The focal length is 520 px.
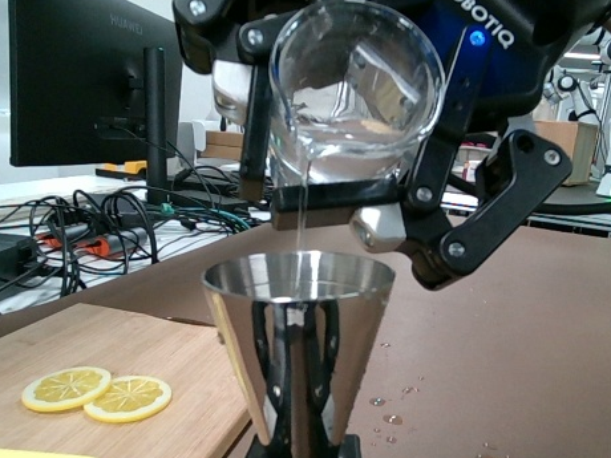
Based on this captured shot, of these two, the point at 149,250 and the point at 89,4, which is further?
the point at 89,4

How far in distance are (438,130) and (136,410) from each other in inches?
11.11

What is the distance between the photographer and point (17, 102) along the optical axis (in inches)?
33.30

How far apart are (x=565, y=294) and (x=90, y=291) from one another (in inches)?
26.82

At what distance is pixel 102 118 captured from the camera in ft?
3.401

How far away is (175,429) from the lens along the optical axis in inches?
13.24

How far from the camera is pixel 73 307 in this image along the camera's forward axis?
0.538 m

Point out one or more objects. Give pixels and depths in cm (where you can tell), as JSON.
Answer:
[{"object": "jigger", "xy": [299, 343], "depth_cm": 10.8}, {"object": "tilted glass", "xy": [355, 85]}]

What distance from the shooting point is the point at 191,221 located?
1056 millimetres

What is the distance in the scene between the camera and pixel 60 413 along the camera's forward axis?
0.347 m

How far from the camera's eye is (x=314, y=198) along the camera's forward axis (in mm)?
178

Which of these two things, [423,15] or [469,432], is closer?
[423,15]

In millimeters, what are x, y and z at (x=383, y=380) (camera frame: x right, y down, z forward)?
(72, 139, 461)

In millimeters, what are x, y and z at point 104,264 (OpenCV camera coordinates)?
(-286, 52, 749)

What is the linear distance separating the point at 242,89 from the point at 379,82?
0.051 meters

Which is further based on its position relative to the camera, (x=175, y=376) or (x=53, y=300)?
(x=53, y=300)

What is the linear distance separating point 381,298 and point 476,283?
73.1 cm

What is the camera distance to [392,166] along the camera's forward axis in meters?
0.178
